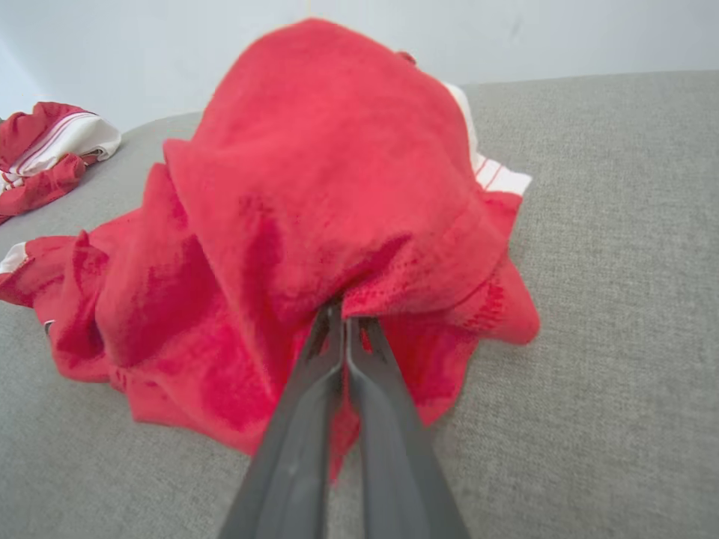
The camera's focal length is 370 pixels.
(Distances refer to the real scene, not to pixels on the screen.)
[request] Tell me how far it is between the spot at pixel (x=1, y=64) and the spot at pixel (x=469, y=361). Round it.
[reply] 141 cm
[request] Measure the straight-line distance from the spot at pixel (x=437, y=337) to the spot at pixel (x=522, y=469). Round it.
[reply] 5 cm
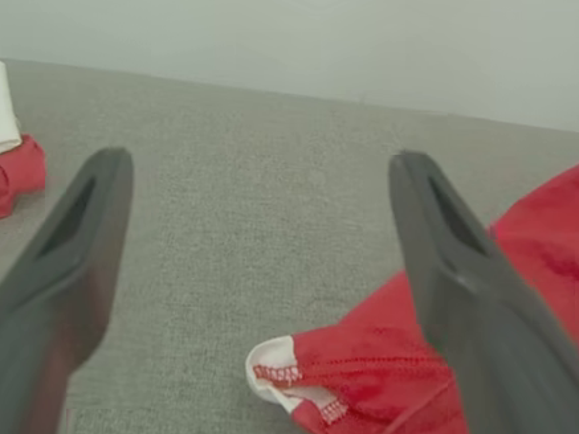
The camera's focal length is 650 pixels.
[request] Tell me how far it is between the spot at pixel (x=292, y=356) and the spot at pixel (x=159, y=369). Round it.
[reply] 5 cm
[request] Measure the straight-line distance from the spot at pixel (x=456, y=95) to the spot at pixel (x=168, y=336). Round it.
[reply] 52 cm
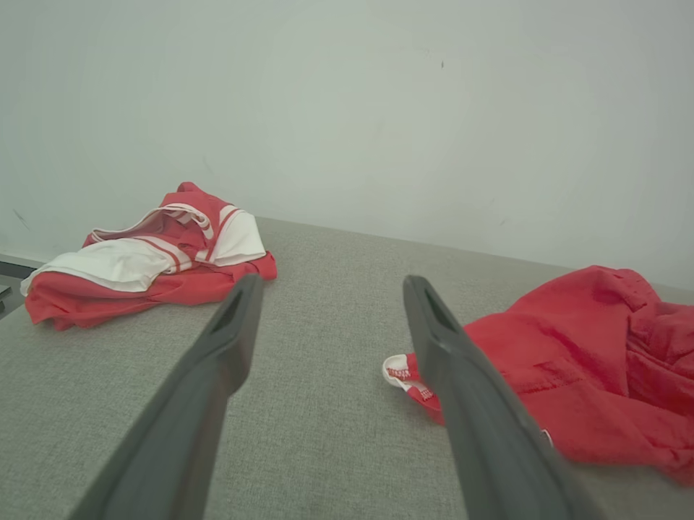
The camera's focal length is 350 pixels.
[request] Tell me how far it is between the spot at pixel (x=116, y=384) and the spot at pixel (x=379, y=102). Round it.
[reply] 57 cm
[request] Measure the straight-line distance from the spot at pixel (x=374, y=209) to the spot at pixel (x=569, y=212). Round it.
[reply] 36 cm
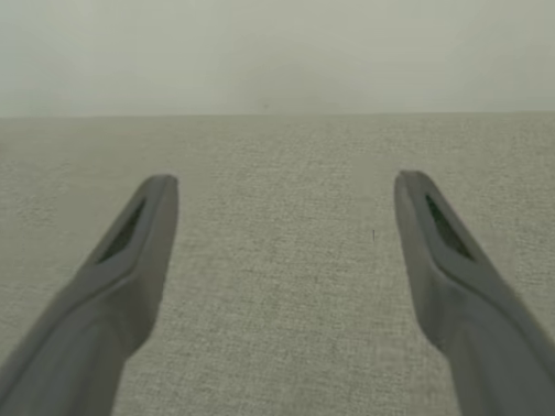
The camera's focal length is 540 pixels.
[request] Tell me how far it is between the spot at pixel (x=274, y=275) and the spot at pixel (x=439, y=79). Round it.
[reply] 35 cm
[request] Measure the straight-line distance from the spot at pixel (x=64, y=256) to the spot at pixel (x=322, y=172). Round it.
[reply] 14 cm
